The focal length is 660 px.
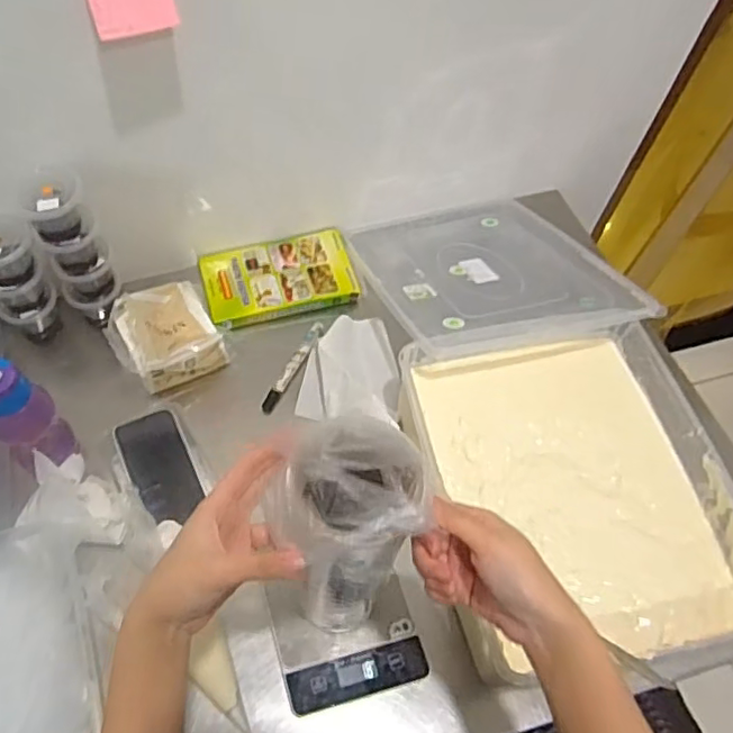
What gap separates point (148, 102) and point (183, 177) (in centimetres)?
12.1

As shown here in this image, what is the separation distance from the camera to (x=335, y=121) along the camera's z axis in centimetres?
83.0

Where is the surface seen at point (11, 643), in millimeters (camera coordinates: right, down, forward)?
(-351, 274, 612)

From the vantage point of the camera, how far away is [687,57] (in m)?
0.92

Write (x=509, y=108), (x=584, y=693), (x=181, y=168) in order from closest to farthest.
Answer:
(x=584, y=693), (x=181, y=168), (x=509, y=108)

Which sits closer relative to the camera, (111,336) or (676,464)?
(676,464)

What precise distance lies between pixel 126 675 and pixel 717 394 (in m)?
1.71

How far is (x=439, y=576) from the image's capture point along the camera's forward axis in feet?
1.43

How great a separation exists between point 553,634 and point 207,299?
2.037 ft

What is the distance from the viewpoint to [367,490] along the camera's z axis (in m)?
0.41

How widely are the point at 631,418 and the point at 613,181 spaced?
48.9cm

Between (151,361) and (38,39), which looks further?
(151,361)

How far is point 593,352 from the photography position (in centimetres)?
80.4

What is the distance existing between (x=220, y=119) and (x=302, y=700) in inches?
25.46

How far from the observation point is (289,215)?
93.5cm

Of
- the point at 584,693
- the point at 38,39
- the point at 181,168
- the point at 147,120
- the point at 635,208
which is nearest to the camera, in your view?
the point at 584,693

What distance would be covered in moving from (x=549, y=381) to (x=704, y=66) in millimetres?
638

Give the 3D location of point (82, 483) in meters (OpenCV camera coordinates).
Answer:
(-0.319, 0.132, 0.706)

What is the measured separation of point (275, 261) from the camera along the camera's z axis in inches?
35.97

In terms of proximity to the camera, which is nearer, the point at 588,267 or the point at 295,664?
the point at 295,664

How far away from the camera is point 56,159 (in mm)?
698

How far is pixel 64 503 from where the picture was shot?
26.34 inches

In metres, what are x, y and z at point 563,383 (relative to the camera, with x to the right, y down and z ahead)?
(0.221, 0.020, 0.780)
